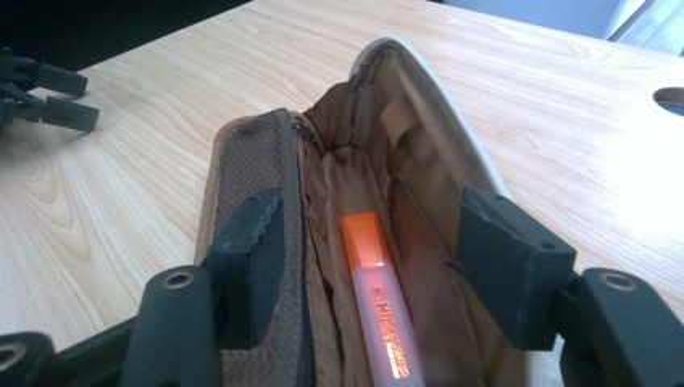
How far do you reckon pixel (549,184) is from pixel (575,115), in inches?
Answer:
3.7 inches
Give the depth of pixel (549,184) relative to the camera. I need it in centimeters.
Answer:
24.5 centimeters
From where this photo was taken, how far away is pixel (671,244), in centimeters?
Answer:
20.6 centimeters
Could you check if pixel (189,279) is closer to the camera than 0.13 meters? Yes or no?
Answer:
yes
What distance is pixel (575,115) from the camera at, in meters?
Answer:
0.295 meters
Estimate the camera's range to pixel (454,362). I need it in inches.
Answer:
6.4 inches
